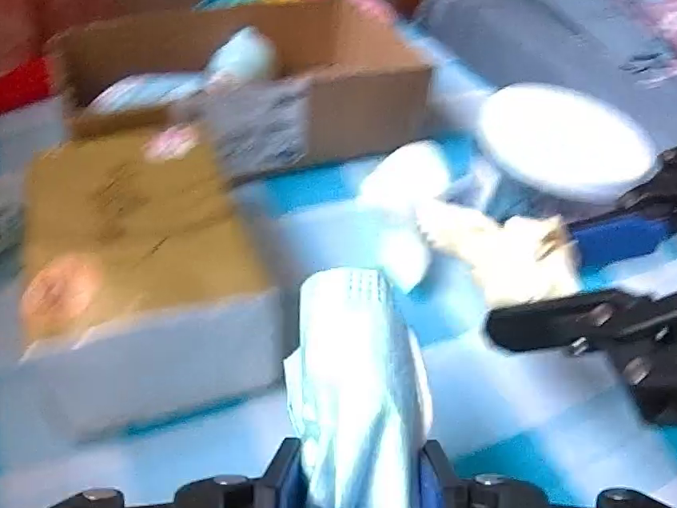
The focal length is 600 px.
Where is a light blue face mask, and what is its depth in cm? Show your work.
Location: (353, 375)
Edges: (302, 442), (425, 434)
Apparent span = sqrt((425 - 302)^2 + (442 - 434)^2) = 123 px
Physical span ≈ 2.9 cm
Distance from the camera = focal length * physical span / apparent span = 600 * 2.9 / 123 = 14.1 cm
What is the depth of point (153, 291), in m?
0.204
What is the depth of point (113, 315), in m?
0.195
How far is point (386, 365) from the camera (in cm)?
14.2
